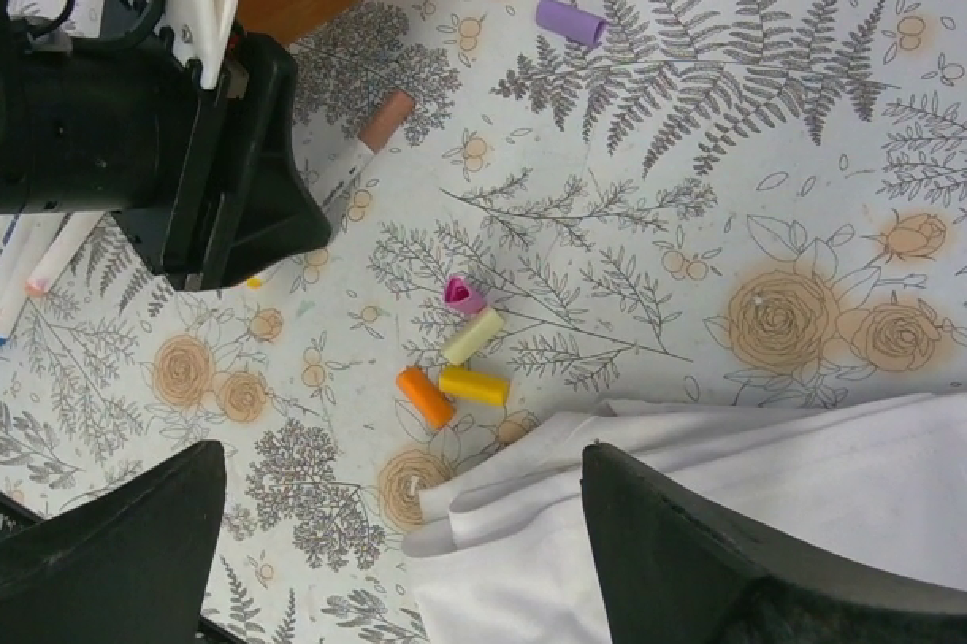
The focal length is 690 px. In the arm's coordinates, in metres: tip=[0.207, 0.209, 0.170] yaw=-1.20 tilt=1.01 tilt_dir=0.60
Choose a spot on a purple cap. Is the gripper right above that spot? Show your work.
Purple cap: at (462, 297)
Going straight down, the gripper lands at: (528, 445)
Error right in the image ≈ -0.028 m
Error up in the image ≈ 0.064 m
Image right, in the arm's axes = (cos(yaw), sin(yaw)) = (cos(-1.20), sin(-1.20)) = (0.362, -0.932)
Image up, in the arm's axes = (-sin(yaw), cos(yaw)) = (0.932, 0.362)
Move = error right · image right + error up · image up = -0.028 · (0.362, -0.932) + 0.064 · (0.932, 0.362) = (0.050, 0.049) m
New position = tip + move = (0.207, 0.209) + (0.050, 0.049) = (0.257, 0.258) m
Distance to move = √(0.050² + 0.049²) = 0.070 m
Lined up (within 0.02 m)? 0.070 ≥ 0.02, so no
